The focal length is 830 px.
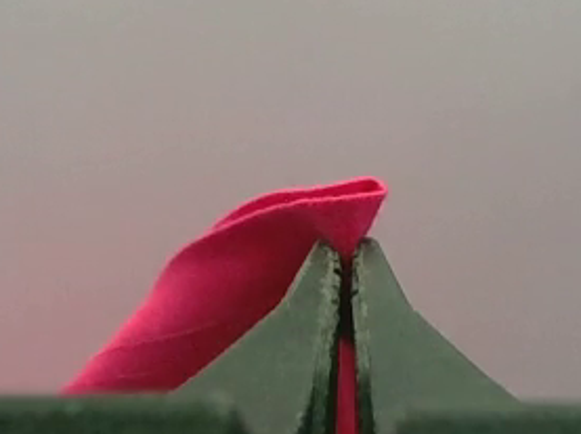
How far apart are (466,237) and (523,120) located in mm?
97

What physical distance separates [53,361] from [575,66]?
0.47 metres

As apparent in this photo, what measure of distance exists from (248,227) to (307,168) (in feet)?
1.54

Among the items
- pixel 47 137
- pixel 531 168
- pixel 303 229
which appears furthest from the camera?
pixel 47 137

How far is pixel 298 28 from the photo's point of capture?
23.99 inches

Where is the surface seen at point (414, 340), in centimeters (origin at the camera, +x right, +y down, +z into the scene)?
(1.5, 1.5, 9.8)

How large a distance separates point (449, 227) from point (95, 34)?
0.31 metres

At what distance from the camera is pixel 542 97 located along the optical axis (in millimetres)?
587

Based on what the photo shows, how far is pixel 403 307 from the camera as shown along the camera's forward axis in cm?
11.2

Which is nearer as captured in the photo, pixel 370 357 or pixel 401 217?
pixel 370 357

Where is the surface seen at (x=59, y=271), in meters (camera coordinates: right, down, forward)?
(-0.182, 0.042, 0.675)

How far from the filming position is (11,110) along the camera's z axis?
2.162ft

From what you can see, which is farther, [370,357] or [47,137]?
[47,137]

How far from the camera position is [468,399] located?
0.264 feet

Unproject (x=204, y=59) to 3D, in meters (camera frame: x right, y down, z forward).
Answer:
(-0.065, -0.120, 0.626)

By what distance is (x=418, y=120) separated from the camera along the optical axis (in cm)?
60.6

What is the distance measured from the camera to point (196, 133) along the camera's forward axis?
2.090 ft

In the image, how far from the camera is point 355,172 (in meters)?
0.62

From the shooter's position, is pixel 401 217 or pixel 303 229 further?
pixel 401 217

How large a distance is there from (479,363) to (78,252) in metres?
0.32

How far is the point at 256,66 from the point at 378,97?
95mm

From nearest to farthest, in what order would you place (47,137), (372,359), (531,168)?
1. (372,359)
2. (531,168)
3. (47,137)

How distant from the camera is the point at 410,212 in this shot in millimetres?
619
